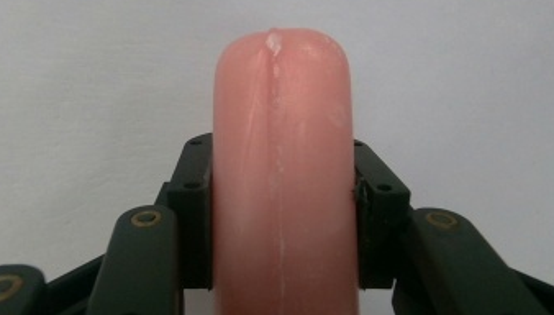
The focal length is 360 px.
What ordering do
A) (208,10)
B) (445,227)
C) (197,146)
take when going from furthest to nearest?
(208,10), (197,146), (445,227)

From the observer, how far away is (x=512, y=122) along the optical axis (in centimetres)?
14.1

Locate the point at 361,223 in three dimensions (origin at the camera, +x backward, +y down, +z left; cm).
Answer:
(-8.2, 1.5, -1.9)

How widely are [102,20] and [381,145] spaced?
0.356ft

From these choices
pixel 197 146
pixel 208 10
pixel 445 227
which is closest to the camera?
pixel 445 227

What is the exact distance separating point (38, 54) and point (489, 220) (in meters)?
0.170

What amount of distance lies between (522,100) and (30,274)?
0.542 feet

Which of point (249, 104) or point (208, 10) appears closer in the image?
point (249, 104)

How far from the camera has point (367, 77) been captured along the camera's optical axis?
0.135m

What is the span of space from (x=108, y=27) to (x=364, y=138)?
99 mm

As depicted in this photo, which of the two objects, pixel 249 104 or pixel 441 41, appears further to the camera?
pixel 441 41

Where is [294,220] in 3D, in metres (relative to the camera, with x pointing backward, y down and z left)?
(-0.076, 0.013, -0.004)

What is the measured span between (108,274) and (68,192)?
69 mm

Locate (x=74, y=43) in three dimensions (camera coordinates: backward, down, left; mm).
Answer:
(-120, -40, 71)

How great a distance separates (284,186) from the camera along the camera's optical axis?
7.6cm

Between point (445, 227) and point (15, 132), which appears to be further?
point (15, 132)

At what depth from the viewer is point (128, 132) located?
11.9 cm

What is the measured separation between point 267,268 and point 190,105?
0.070 meters

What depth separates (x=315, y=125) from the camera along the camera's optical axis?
3.11 inches

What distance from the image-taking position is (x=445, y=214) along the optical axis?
80 mm

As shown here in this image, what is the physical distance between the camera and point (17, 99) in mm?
115

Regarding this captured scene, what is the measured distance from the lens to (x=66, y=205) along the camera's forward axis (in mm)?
112

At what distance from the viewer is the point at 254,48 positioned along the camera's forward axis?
0.261ft
